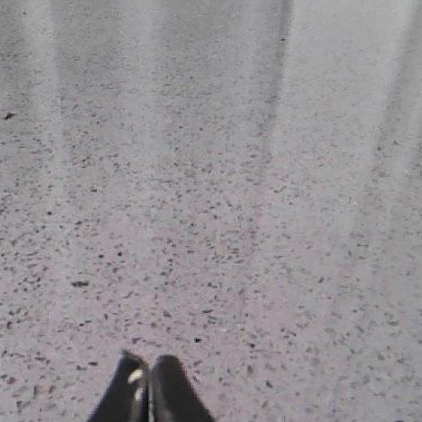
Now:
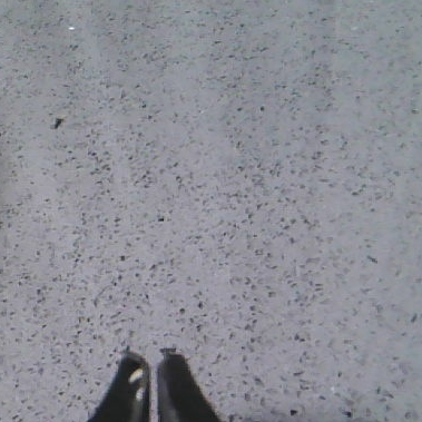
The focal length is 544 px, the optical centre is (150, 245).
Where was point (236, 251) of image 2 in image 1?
[162, 219]
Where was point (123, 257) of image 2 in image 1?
[50, 213]
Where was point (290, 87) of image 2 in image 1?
[227, 119]
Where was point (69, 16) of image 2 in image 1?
[37, 53]
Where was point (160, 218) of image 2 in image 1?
[93, 190]
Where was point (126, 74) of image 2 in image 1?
[81, 93]
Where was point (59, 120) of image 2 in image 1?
[10, 115]
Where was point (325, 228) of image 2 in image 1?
[247, 212]
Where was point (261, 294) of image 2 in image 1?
[180, 251]
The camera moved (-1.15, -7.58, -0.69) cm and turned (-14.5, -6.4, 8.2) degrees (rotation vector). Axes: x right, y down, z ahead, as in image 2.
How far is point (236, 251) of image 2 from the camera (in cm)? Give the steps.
Same point in image 1: (162, 219)
Lens distortion: small
Corrected for the turn = (162, 219) rotated by (14.5, 6.4, -8.2) degrees = (211, 70)
Disparity in y = 70 − 251 = -181 px
Pixels from centre = 70 − 245 = -175 px
Depth = (focal length × move down − pixels from centre × move ahead) ÷ disparity = (544 × (-7.58) − (-175) × (-0.69)) ÷ (-181) = (-4123.52 − 120.75) ÷ (-181) = -4244.27 ÷ (-181) = 23.4 cm
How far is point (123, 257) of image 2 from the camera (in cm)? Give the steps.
Same point in image 1: (50, 213)
Lens distortion: small
Corrected for the turn = (50, 213) rotated by (14.5, 6.4, -8.2) degrees = (95, 83)
Disparity in y = 83 − 257 = -174 px
Pixels from centre = 83 − 245 = -162 px
Depth = (focal length × move down − pixels from centre × move ahead) ÷ disparity = (544 × (-7.58) − (-162) × (-0.69)) ÷ (-174) = (-4123.52 − 111.78) ÷ (-174) = -4235.3 ÷ (-174) = 24.3 cm
